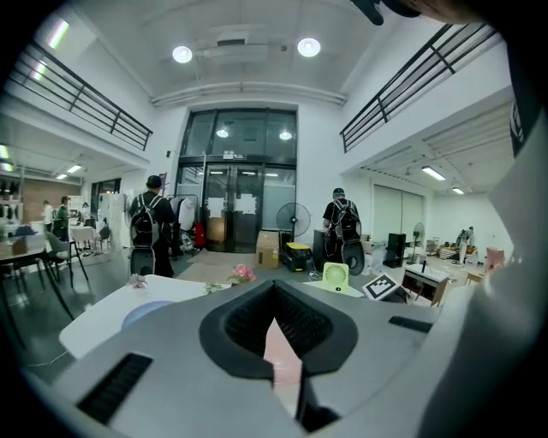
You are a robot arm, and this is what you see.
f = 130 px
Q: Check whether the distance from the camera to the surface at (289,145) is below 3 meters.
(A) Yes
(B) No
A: (B) No
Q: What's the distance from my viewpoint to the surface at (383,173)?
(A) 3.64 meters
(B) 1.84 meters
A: (A) 3.64 meters
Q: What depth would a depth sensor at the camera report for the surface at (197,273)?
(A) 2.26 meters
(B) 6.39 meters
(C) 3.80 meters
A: (A) 2.26 meters
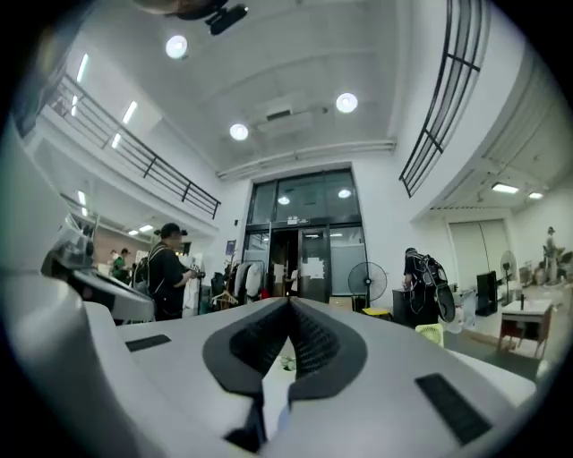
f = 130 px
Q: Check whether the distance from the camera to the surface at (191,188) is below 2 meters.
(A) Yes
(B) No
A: (B) No
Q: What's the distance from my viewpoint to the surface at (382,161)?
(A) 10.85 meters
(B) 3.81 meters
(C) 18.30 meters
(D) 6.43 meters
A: (B) 3.81 meters
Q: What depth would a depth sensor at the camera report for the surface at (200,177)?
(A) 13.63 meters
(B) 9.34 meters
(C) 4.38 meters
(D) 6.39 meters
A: (C) 4.38 meters
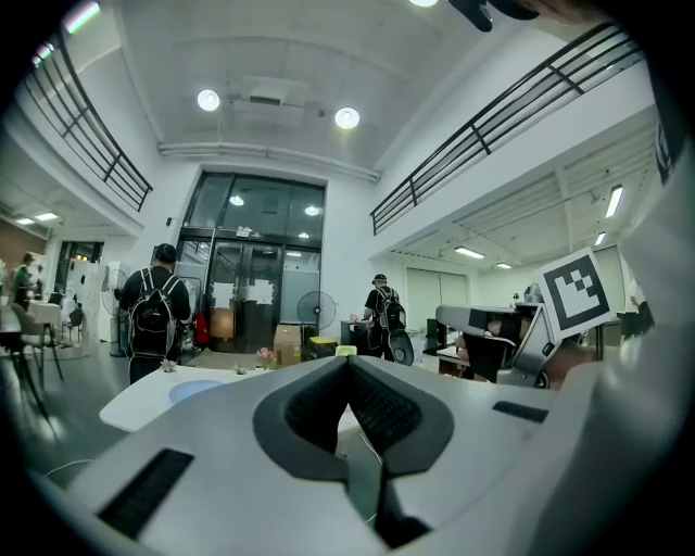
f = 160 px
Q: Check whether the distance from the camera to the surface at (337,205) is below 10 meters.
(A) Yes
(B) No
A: (A) Yes
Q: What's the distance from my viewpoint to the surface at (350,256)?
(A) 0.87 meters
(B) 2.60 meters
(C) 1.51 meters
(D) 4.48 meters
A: (D) 4.48 meters
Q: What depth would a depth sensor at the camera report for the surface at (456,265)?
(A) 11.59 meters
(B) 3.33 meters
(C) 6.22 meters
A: (C) 6.22 meters
